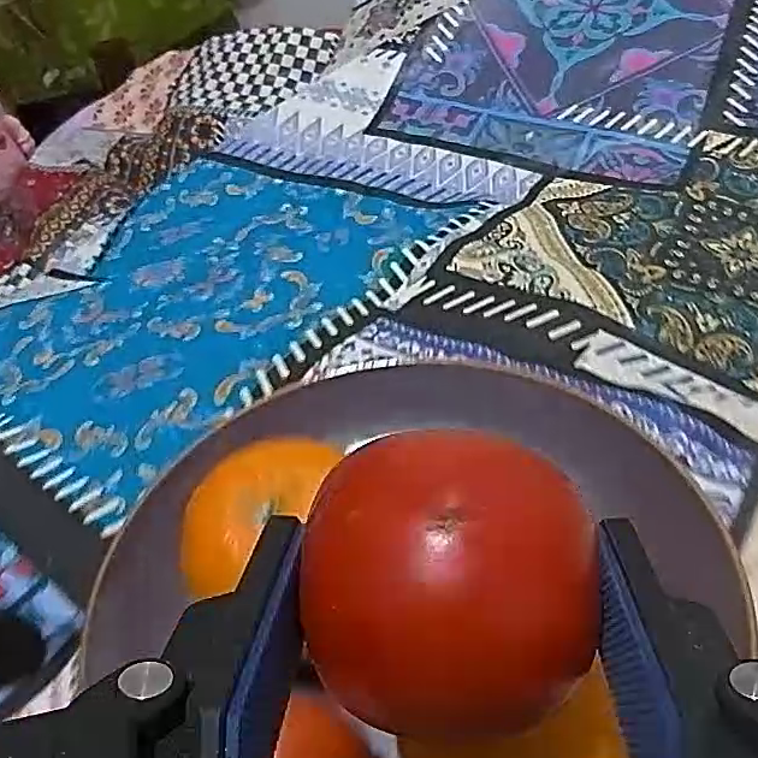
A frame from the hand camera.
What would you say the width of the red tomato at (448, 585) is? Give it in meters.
0.041
